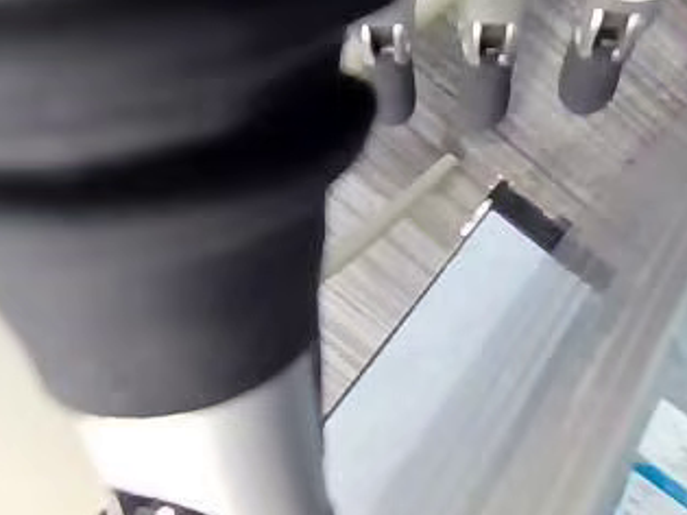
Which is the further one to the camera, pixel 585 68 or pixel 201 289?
pixel 585 68

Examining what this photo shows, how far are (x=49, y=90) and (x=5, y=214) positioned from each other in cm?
1.1

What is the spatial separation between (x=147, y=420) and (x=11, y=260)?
21 millimetres

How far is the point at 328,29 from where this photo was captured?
5.7 cm

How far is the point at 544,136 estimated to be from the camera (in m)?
0.882

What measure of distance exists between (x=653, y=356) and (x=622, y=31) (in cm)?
21.2

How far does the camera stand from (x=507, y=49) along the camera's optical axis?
148mm

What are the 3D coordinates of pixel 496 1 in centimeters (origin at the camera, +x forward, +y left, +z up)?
(13.2, -3.2, 5.4)

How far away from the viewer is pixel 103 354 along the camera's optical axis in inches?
2.61

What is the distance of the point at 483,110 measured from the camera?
0.170 meters

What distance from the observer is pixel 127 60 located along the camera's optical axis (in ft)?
0.162

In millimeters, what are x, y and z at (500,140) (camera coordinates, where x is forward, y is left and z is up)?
(945, -233, 174)

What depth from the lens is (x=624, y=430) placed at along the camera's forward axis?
0.924 ft

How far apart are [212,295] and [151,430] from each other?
0.018 meters

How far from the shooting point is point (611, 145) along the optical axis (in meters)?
0.817

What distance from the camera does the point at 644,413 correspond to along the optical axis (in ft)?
0.941

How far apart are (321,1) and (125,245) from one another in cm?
2.5

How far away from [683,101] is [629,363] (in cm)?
52.8

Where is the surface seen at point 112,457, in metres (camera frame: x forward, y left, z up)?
(0.075, 0.023, -0.020)
